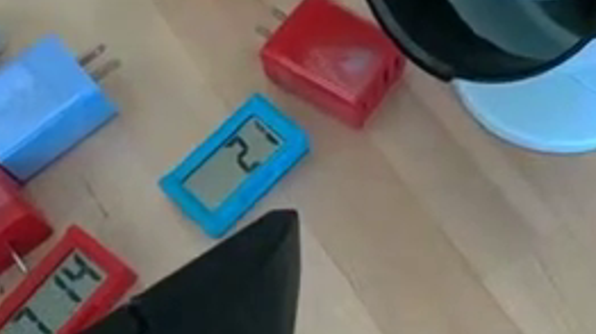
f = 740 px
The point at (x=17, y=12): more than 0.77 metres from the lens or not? No
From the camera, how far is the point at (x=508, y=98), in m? The depth is 0.344 metres.
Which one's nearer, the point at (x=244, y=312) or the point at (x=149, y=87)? The point at (x=244, y=312), I think.
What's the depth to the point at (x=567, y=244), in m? Maybe 0.320 metres.
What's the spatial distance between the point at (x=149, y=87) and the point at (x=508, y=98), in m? About 0.181 metres, straight-line.
